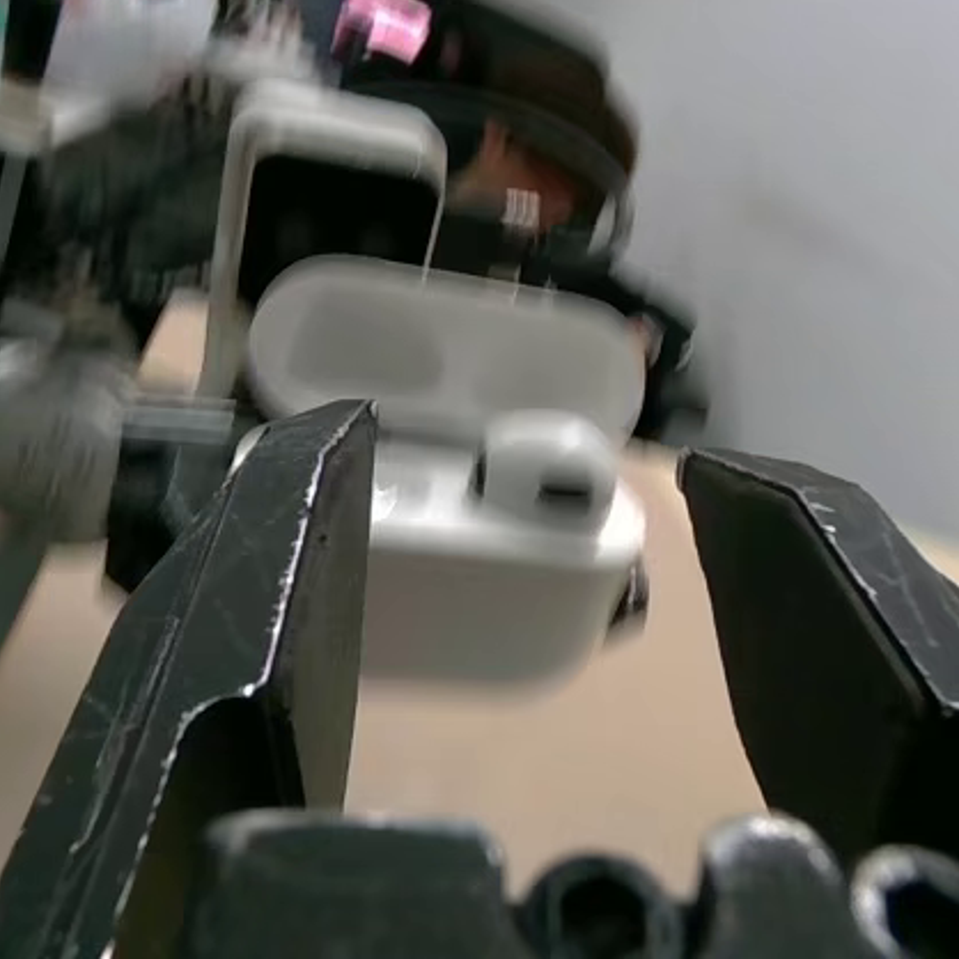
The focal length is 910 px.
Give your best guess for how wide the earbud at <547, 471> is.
20 mm
